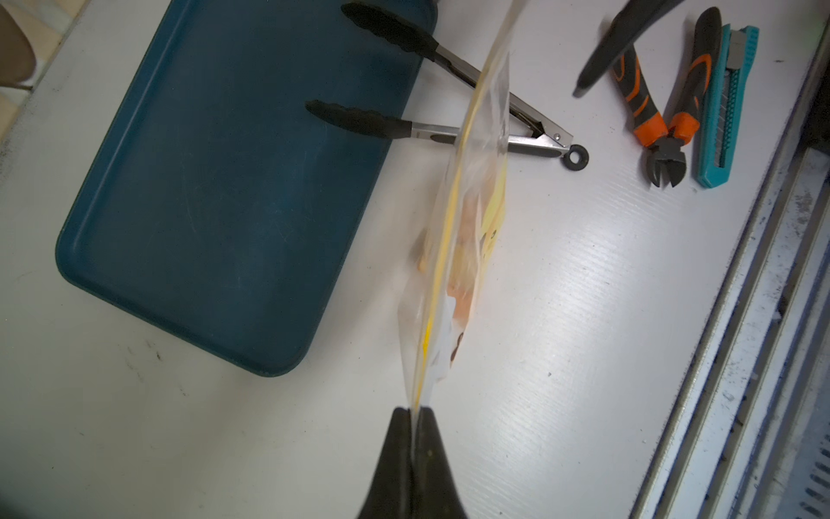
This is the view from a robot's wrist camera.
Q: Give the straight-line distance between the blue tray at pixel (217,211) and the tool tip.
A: approx 11.0 inches
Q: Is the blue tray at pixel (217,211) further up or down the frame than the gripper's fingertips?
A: up
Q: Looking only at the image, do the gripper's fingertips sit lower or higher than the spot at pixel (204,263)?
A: lower
